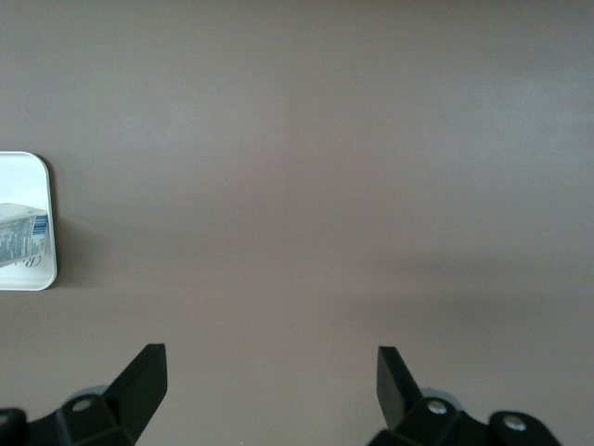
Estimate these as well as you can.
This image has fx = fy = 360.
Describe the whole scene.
A mostly bare, greyish-brown surface fills the view, with two black gripper fingers reaching in from the bottom edge. At the left edge, a white tray with rounded corners is partly in view, with a pale printed package on it.

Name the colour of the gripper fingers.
Black

If I'm looking through this camera, how far away is the carton at (23,232)?
525 millimeters.

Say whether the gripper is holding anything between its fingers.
No, there is nothing between the gripper's fingers.

